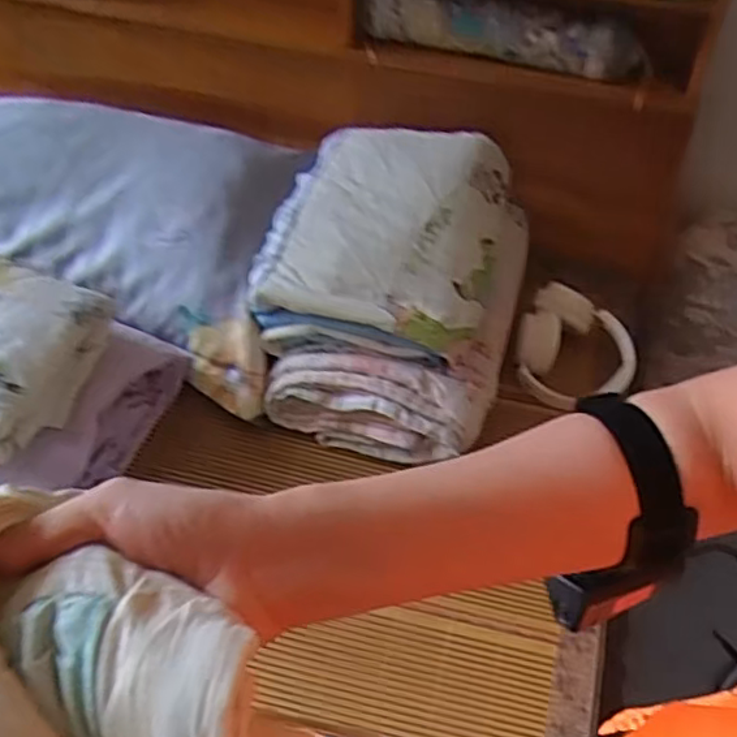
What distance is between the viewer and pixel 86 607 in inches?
10.03

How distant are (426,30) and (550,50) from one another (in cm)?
17.1

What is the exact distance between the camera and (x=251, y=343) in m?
0.954

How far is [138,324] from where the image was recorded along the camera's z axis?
99.0 cm

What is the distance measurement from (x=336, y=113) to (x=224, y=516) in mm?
1050

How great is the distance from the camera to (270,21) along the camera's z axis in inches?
44.84

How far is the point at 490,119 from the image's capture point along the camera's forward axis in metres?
1.162

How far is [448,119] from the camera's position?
119.6 centimetres

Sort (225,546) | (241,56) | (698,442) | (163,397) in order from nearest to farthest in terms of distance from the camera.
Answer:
1. (225,546)
2. (698,442)
3. (163,397)
4. (241,56)

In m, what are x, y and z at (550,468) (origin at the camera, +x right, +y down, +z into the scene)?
(0.079, 0.043, 0.319)

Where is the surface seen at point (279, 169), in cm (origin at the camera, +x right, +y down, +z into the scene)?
(-11.7, -26.1, 108.0)

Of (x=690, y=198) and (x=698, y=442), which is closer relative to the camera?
(x=698, y=442)

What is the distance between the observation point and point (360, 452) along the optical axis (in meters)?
0.939

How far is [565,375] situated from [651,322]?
0.822 ft

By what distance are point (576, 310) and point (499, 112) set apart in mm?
312

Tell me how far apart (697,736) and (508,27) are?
989mm

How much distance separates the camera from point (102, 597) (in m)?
0.258

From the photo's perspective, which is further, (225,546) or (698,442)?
(698,442)

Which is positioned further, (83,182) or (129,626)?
(83,182)

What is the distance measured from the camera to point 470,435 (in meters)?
0.889

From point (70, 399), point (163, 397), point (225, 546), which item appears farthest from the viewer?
point (163, 397)

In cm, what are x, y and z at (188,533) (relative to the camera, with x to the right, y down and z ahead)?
(-6.7, 6.1, 28.0)

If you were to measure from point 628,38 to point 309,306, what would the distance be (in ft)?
1.849
